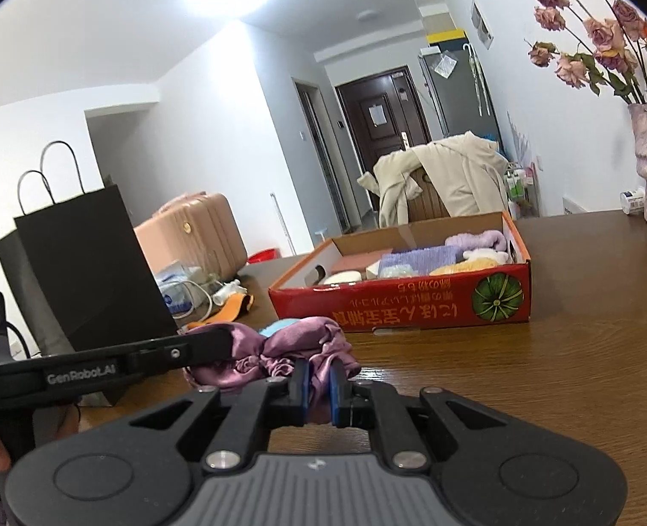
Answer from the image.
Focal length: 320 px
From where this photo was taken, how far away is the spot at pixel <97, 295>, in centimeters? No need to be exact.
42 centimeters

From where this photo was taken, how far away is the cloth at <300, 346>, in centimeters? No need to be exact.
15 centimeters

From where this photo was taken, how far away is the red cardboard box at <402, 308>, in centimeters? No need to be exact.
35 centimeters

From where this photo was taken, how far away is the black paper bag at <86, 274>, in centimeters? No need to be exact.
41 centimeters

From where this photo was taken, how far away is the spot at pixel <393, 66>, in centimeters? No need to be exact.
399 centimeters

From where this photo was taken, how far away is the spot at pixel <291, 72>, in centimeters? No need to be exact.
332 centimeters

